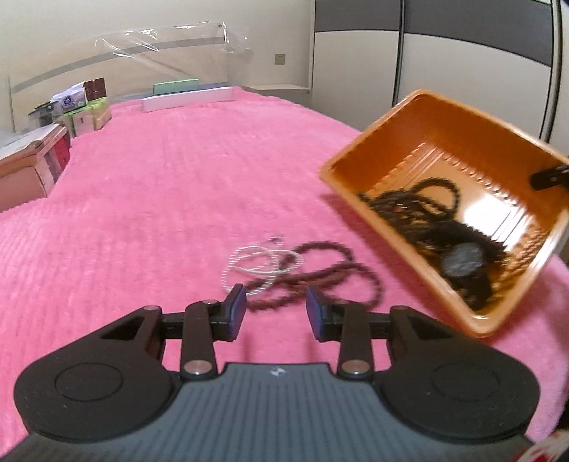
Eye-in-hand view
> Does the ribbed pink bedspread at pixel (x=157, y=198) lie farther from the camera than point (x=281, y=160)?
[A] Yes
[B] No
B
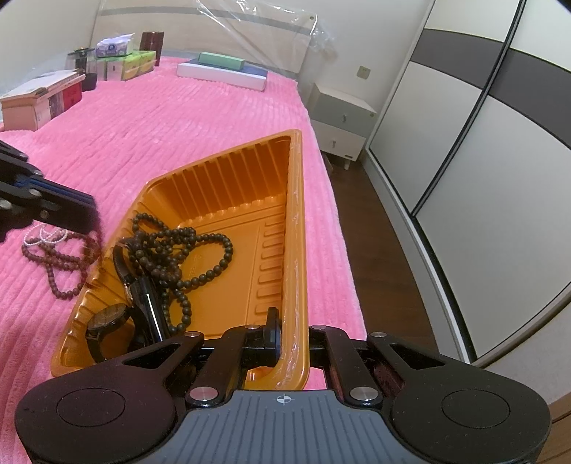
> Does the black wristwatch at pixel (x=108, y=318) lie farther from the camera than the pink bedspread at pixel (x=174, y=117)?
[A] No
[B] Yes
A
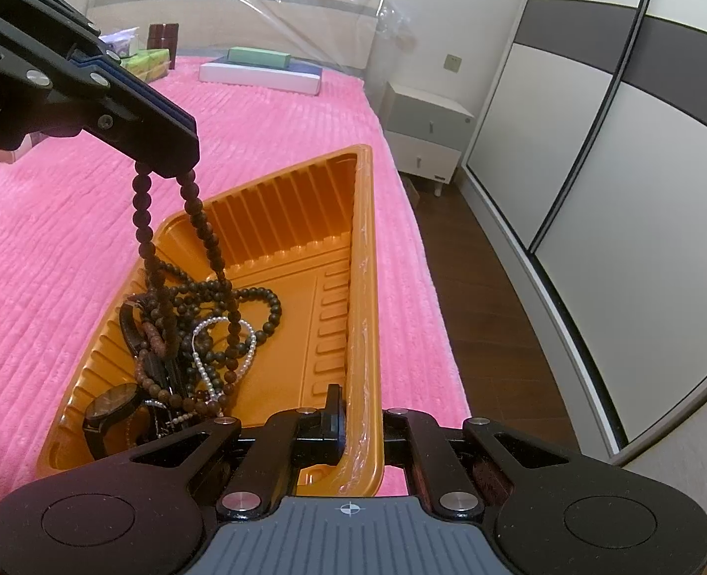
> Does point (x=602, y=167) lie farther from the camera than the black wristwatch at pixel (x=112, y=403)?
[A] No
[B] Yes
B
